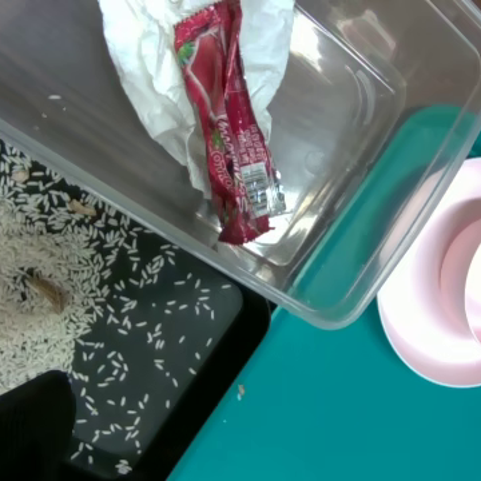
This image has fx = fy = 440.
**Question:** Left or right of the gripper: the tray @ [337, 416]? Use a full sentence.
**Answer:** To center on the tray @ [337, 416], the arm must translate right.

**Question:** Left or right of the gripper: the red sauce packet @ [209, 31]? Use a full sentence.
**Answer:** To center on the red sauce packet @ [209, 31], the arm must translate left.

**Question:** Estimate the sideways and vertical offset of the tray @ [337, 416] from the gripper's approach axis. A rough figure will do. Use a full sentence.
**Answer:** Aligning the claw with the tray @ [337, 416] in the end effector's frame takes 4 cm to the right and 21 cm down.

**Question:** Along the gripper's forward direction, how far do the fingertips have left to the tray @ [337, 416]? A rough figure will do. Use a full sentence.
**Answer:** The axial distance from the jaws to the tray @ [337, 416] is 18 cm.

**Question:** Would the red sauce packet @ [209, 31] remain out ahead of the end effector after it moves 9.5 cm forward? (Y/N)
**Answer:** Y.

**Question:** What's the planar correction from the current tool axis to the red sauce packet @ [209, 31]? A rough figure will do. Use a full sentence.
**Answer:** In the gripper's frame, pointing the fingers straight at the red sauce packet @ [209, 31] calls for a shift of 4 cm to the left and 7 cm up.

